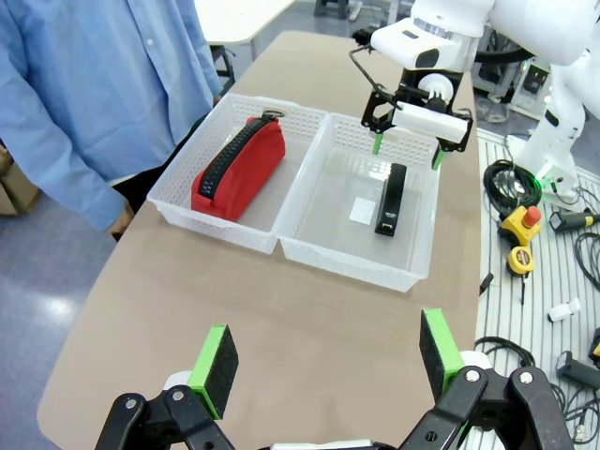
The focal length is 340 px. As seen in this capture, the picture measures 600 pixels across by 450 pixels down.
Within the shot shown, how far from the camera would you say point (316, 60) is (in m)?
0.855

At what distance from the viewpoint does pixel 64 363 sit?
0.413 meters

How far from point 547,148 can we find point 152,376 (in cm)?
98.4

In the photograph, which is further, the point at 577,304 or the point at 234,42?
the point at 234,42

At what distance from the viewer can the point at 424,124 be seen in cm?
32.8

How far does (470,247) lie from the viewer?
0.539m

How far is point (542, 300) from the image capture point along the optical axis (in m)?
0.619

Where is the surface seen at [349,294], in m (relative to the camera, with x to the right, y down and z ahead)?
(0.069, 0.094, 0.492)

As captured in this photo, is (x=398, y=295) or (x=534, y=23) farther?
(x=398, y=295)

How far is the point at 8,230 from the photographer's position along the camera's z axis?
5.360 ft

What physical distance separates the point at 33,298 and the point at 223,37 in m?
1.612

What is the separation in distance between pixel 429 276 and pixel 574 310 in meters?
0.402

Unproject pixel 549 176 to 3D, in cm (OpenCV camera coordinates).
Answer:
(66.4, -14.5, 73.8)

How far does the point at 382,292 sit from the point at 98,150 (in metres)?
0.552

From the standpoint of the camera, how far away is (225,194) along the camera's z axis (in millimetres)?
494

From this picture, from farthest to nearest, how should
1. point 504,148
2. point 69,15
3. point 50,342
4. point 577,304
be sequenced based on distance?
point 50,342
point 504,148
point 577,304
point 69,15

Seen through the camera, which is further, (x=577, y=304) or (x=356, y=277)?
(x=577, y=304)

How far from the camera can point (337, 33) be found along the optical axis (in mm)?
2743

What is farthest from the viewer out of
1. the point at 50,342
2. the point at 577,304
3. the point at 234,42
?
the point at 50,342

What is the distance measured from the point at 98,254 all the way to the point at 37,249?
480mm

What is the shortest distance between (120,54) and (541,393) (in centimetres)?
62.1

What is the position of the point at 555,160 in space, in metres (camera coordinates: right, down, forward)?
(0.666, -0.184, 0.709)

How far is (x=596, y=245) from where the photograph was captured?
0.688m
